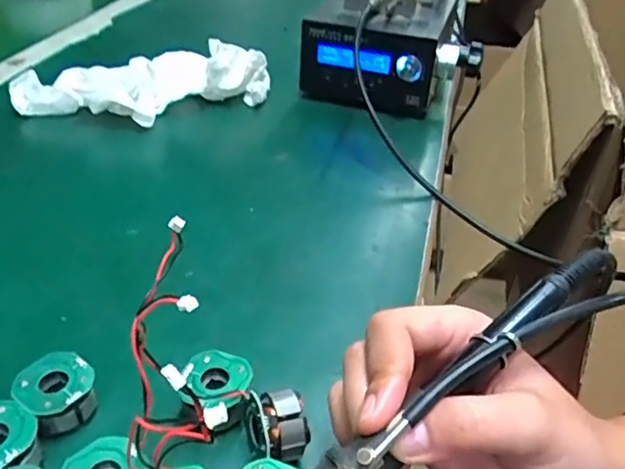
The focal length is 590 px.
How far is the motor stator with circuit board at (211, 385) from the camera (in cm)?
26.6
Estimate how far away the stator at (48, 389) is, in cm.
25.8
